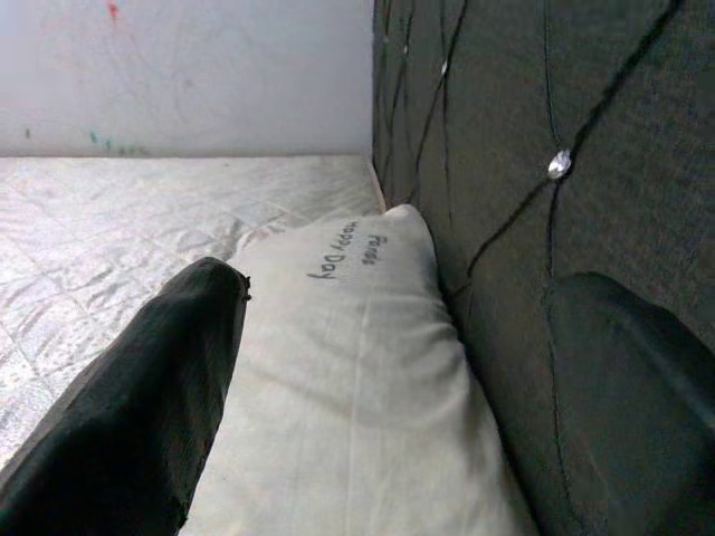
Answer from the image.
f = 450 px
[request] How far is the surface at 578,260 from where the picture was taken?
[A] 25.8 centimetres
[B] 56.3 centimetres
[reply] [A] 25.8 centimetres
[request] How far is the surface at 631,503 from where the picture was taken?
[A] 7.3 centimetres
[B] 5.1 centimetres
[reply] [A] 7.3 centimetres
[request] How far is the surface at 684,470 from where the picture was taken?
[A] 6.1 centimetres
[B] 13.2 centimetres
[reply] [A] 6.1 centimetres
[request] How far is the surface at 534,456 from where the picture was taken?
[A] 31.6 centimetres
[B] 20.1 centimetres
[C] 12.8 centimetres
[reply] [A] 31.6 centimetres
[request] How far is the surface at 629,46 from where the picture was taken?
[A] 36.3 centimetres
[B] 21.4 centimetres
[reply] [B] 21.4 centimetres
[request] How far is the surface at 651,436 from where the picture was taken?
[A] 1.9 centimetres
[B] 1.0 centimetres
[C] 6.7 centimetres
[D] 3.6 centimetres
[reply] [C] 6.7 centimetres
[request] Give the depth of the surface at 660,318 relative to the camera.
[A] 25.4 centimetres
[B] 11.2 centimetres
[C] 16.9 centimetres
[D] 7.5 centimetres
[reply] [D] 7.5 centimetres
